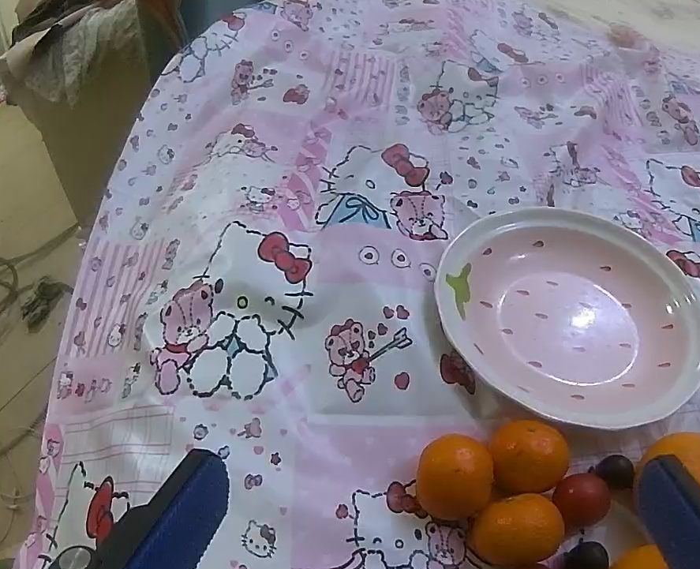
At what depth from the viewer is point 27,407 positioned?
0.842 m

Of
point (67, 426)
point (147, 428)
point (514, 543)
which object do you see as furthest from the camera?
point (67, 426)

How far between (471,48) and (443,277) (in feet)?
1.358

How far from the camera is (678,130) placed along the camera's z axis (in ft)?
1.527

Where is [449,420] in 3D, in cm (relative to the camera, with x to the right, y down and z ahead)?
(5.5, 7.7, 26.3)

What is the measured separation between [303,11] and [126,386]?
49.1cm

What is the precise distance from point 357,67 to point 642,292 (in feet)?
1.330

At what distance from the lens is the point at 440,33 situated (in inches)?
23.19

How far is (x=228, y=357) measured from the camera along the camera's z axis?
0.935 feet

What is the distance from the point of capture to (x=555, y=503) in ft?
0.699

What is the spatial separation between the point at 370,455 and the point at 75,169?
2.832 feet

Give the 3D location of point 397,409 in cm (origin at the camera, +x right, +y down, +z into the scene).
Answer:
(2.6, 7.1, 26.7)

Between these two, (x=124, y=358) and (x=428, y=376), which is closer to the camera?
(x=428, y=376)

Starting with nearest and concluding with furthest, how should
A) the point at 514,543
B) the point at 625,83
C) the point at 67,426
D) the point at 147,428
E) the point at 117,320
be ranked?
the point at 514,543 < the point at 147,428 < the point at 67,426 < the point at 117,320 < the point at 625,83

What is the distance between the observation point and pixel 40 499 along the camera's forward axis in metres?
0.266

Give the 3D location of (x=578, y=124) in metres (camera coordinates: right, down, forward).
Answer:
(0.239, -0.179, 0.465)

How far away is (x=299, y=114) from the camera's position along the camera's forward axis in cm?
47.8

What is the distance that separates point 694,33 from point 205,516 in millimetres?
1284

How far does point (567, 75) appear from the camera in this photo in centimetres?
52.7

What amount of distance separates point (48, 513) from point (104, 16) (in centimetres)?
70.7

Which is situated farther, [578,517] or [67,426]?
[67,426]

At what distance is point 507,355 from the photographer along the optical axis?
29.9 cm

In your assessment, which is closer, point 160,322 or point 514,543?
point 514,543
